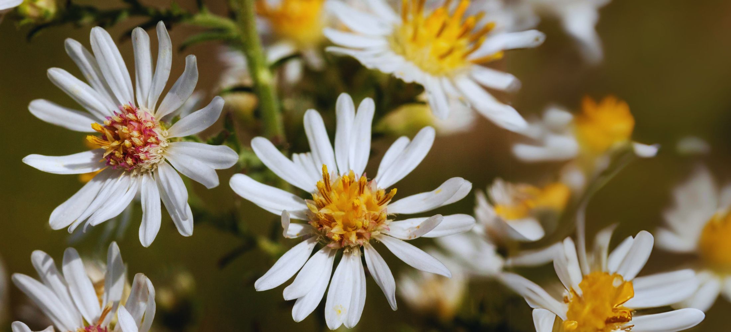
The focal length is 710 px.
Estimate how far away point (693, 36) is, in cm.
5.6
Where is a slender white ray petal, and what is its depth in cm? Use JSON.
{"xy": [161, 65], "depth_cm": 4.9}
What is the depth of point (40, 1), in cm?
5.4
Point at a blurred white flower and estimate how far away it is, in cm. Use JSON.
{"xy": [130, 135], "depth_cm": 5.0}
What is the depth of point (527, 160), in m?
0.068
